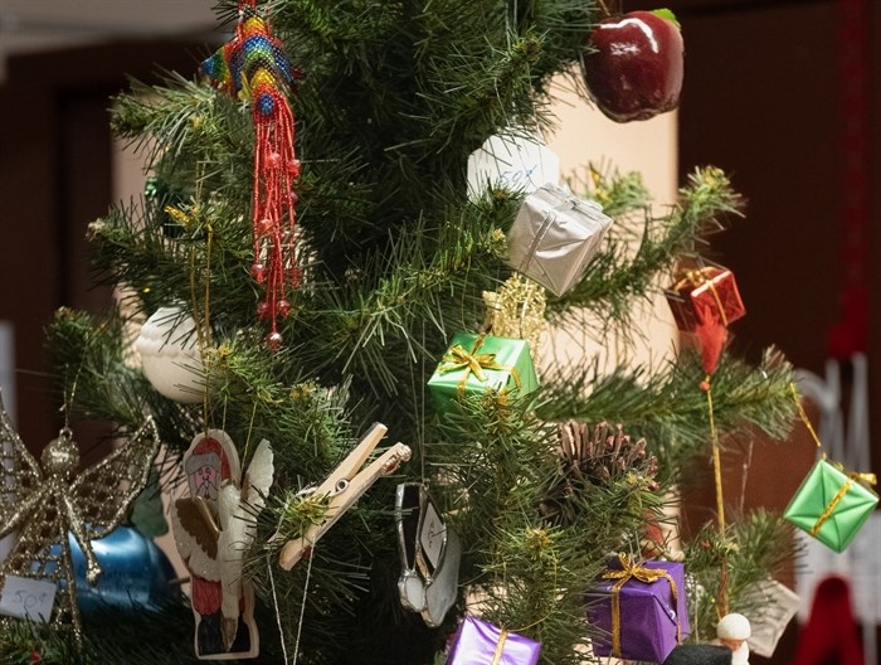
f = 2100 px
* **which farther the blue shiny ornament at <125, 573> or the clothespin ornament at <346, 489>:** blue shiny ornament
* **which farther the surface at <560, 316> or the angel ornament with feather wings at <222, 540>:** surface at <560, 316>
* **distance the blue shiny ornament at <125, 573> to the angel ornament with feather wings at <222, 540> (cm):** 15.2
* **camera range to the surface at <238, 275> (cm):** 99.0
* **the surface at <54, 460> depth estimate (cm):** 105.0
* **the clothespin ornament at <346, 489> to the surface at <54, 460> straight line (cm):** 19.9
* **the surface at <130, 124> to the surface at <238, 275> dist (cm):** 9.5
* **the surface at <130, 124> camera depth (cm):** 101.5
